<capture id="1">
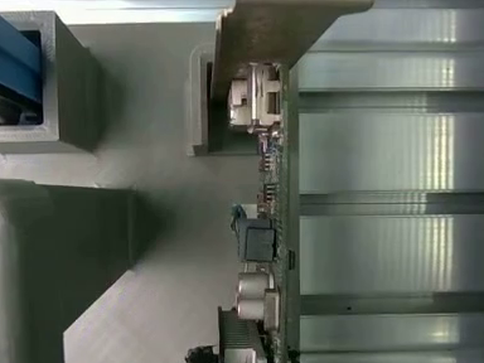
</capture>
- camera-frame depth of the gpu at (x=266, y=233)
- 125 millimetres
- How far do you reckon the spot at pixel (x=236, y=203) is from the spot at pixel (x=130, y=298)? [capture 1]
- 54 millimetres
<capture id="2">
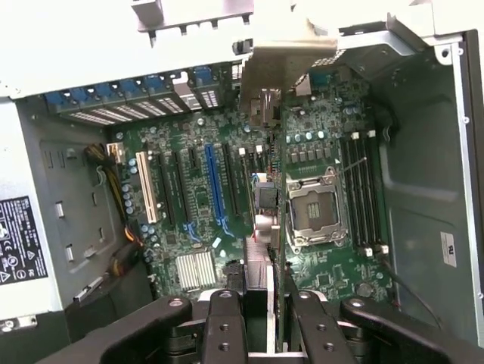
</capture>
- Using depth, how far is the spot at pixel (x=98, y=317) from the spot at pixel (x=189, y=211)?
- 155 millimetres
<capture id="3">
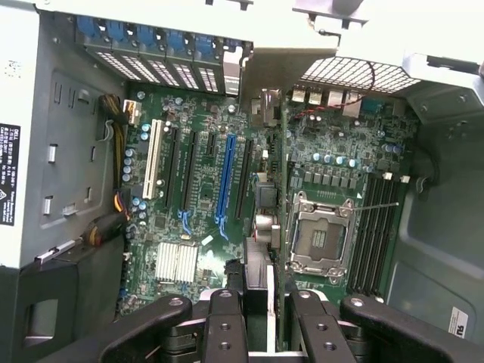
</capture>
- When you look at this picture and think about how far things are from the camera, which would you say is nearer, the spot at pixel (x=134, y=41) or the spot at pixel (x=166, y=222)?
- the spot at pixel (x=134, y=41)
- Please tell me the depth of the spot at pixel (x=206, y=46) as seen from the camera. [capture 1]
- 188 millimetres
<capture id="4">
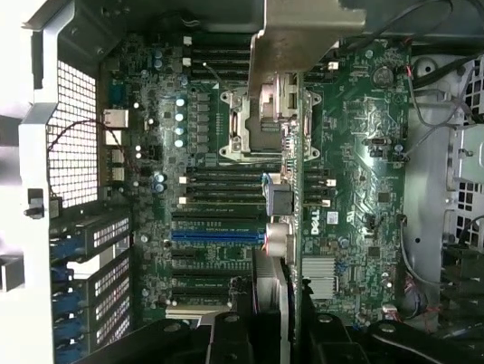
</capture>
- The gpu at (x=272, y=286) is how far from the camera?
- 132 millimetres
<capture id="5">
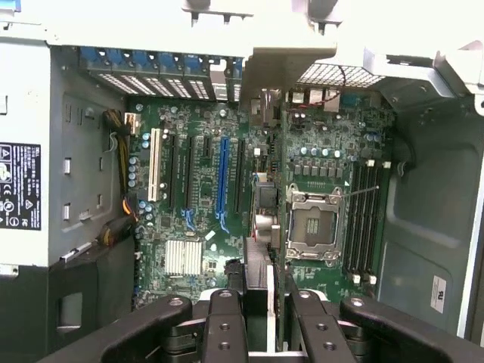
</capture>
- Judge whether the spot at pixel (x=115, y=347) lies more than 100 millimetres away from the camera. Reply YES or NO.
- NO
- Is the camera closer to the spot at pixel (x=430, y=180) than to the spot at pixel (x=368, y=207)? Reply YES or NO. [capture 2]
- YES
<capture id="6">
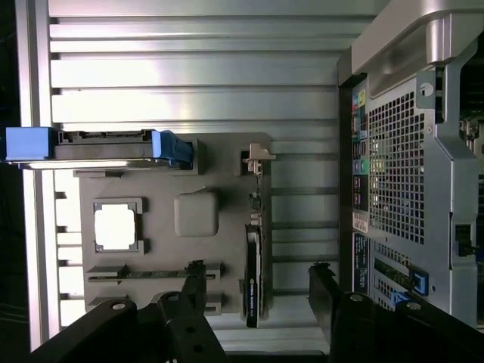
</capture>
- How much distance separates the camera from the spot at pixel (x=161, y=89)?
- 341 millimetres
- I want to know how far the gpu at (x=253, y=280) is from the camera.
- 268 millimetres
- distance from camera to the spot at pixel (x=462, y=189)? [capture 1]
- 197 millimetres
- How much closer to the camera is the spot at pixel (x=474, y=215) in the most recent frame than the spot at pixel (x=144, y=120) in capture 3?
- 146 millimetres
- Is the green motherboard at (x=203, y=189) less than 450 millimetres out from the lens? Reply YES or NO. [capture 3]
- YES
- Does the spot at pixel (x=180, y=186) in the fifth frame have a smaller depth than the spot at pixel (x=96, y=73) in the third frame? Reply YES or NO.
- NO
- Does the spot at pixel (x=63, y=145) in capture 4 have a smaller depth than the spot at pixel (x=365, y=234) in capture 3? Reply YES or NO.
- YES
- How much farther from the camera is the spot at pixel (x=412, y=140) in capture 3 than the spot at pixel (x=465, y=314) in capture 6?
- 155 millimetres
